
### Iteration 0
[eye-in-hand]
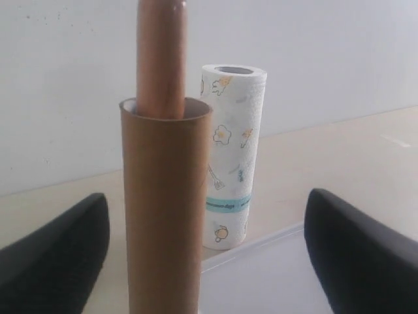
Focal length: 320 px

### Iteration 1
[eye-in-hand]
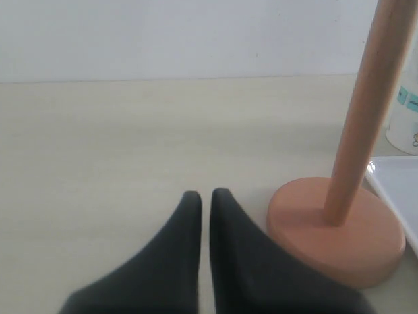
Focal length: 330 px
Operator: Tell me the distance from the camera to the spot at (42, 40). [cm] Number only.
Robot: 60.0
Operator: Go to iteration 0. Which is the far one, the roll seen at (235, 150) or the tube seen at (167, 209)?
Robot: roll
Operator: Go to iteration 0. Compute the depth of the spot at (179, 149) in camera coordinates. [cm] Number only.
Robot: 15.7
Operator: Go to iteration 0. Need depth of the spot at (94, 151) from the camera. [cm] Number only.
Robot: 58.5
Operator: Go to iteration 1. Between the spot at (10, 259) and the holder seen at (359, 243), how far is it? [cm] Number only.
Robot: 32.6
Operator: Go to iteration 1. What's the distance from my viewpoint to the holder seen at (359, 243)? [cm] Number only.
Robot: 31.3
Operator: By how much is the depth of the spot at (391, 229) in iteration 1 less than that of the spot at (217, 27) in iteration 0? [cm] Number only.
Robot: 26.9
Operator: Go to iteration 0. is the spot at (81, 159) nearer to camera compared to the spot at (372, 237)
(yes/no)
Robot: No
